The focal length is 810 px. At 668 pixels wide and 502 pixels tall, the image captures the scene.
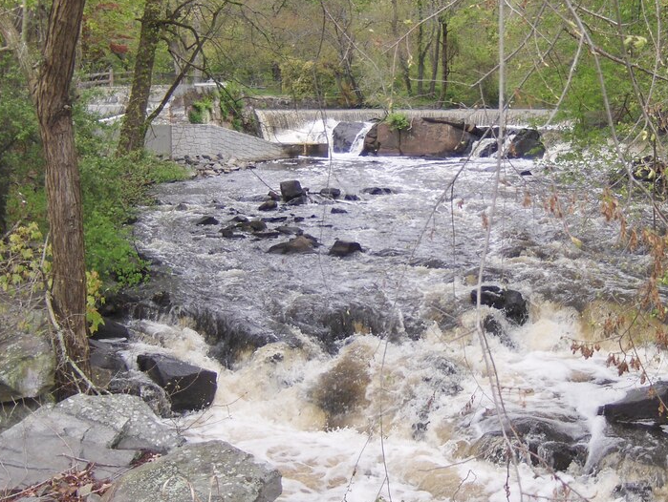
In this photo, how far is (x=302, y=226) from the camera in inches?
539

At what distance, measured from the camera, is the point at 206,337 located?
30.8 ft

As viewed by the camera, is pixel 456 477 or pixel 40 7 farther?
pixel 40 7

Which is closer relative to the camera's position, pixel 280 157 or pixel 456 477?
pixel 456 477

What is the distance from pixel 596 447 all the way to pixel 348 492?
209cm

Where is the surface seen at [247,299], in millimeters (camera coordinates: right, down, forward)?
(-1061, 595, 10118)

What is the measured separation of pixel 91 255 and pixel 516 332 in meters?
4.90

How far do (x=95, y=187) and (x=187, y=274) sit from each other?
1.94 meters

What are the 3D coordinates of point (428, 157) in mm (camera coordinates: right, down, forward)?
(2868, -2825, 24229)

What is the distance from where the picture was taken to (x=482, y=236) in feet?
40.5

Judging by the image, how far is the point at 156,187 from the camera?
17547 millimetres

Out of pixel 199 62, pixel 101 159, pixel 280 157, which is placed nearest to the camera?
pixel 101 159

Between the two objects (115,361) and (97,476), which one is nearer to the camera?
(97,476)

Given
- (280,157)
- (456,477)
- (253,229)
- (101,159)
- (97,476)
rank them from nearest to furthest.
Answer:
(97,476), (456,477), (101,159), (253,229), (280,157)

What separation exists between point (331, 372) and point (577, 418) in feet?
8.41

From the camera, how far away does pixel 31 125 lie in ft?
30.2

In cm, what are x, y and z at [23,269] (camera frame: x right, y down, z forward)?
(-252, 15, 673)

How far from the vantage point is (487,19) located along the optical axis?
184 inches

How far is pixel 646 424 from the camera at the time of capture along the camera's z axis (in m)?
6.75

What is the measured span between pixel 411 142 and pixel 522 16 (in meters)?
22.6

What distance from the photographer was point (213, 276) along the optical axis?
11052 mm

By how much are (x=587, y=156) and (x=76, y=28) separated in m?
6.88

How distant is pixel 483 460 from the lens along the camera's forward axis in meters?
6.68
